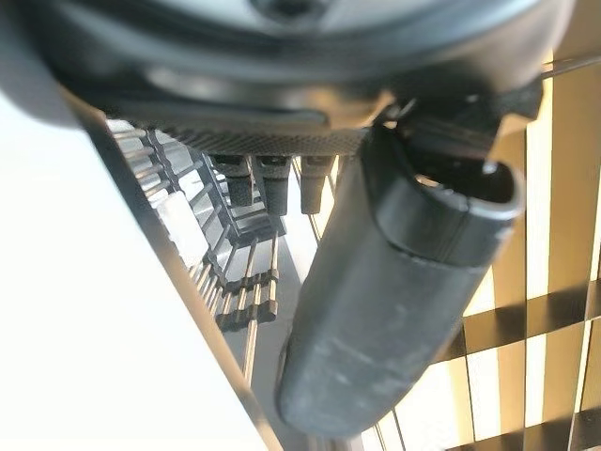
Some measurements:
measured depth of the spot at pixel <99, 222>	5.5 cm
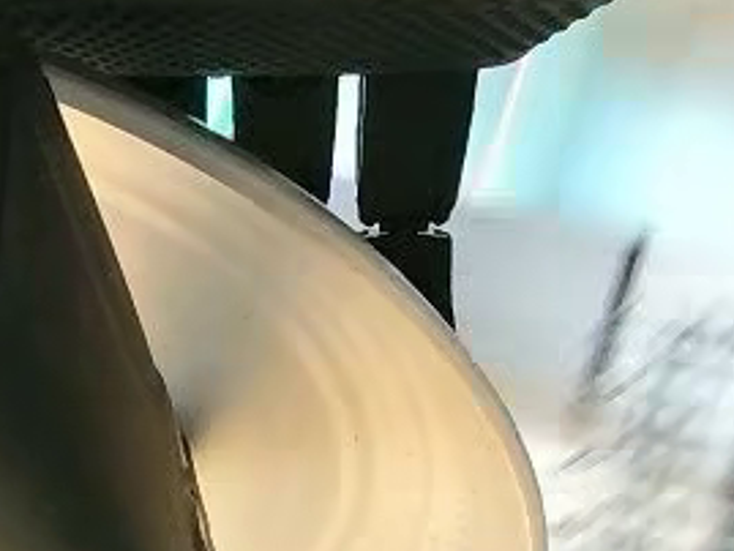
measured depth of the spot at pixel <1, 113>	5.1 cm
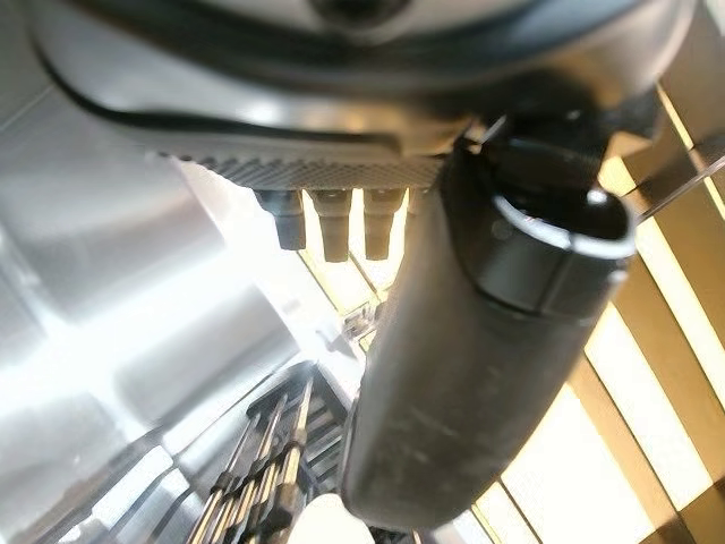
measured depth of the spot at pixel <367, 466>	7.8 cm
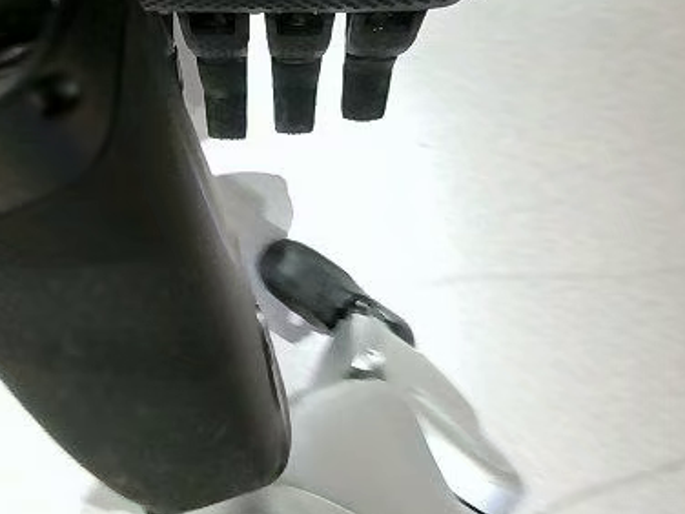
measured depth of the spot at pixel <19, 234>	5.3 cm
